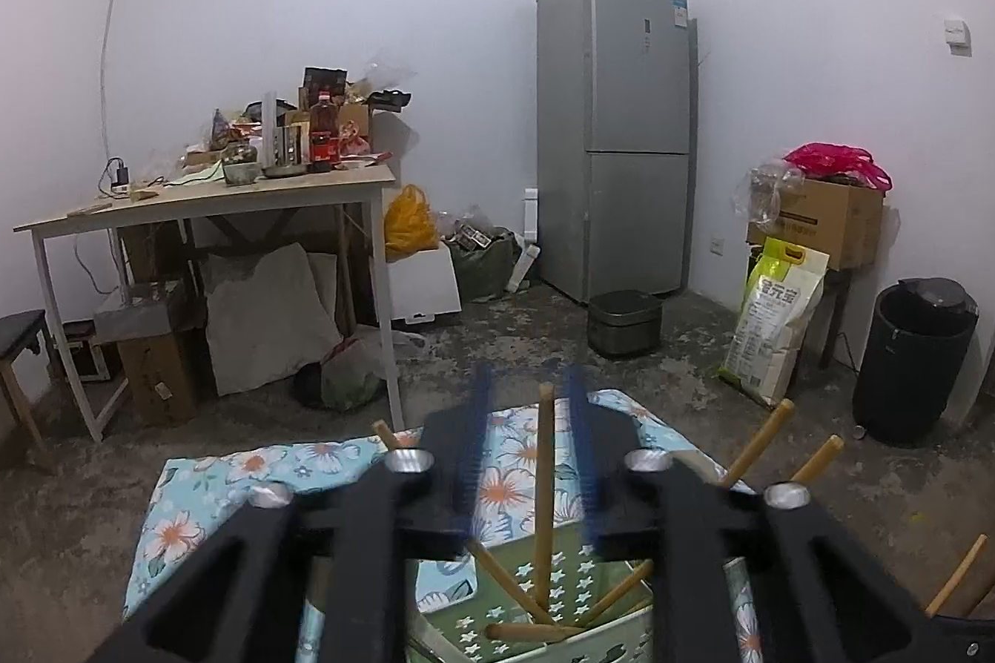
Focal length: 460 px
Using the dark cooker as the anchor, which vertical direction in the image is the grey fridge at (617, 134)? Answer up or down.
up
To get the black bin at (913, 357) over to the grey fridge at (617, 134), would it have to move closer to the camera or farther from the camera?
farther
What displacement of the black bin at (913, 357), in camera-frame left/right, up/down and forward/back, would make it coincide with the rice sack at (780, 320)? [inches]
11.1 inches left, 3.3 inches up, 14.6 inches forward
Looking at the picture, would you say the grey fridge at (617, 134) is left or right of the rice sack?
left
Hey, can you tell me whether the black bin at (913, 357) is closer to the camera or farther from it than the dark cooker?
closer
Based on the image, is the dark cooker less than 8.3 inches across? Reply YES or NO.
NO
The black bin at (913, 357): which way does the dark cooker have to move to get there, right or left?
right
